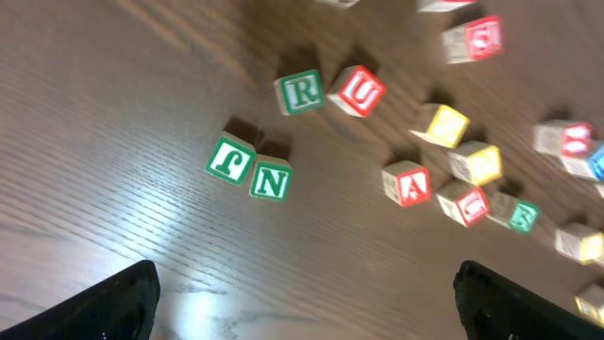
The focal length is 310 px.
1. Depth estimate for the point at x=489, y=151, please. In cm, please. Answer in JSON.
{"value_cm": 28.1}
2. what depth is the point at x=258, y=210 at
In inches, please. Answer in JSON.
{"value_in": 11.0}
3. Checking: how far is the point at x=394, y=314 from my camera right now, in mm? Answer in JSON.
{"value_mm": 343}
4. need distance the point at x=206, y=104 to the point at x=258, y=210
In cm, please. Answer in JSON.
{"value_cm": 10.2}
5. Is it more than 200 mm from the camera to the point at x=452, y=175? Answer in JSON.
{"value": true}
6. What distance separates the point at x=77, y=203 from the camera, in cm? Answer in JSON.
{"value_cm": 24.3}
